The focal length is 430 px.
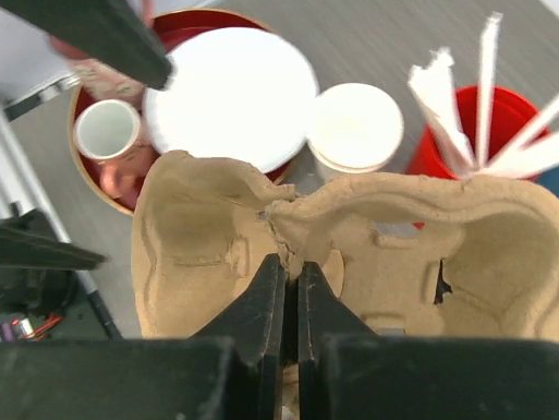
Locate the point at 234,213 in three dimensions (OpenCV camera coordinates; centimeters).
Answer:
(-1.9, 0.1, 18.6)

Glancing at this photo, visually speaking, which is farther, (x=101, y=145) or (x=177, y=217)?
(x=101, y=145)

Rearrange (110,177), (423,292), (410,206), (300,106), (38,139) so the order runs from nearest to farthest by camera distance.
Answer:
(410,206) → (423,292) → (110,177) → (300,106) → (38,139)

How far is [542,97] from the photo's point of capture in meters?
0.536

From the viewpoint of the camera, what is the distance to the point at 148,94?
52.4 centimetres

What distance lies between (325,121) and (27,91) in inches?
18.58

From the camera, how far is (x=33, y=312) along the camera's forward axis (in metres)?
0.458

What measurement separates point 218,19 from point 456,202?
537 millimetres

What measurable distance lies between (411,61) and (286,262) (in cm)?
51.3

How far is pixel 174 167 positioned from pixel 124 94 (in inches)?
15.57

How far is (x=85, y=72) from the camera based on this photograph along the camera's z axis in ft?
1.565

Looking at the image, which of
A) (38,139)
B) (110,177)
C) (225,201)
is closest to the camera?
(225,201)

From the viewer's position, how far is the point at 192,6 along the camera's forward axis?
645 millimetres

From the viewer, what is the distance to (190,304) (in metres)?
0.199

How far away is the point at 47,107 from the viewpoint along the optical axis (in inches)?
23.07

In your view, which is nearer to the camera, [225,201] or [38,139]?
[225,201]

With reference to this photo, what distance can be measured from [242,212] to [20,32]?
1.818 ft

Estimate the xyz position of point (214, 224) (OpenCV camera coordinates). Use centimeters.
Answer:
(-2.9, 0.6, 19.3)

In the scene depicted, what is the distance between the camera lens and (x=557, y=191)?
48.0cm

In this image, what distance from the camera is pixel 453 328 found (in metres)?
0.160

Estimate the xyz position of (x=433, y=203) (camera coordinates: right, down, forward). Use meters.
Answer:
(0.045, -0.002, 0.123)

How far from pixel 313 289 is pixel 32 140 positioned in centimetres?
58.0

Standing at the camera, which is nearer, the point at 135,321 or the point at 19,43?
the point at 135,321
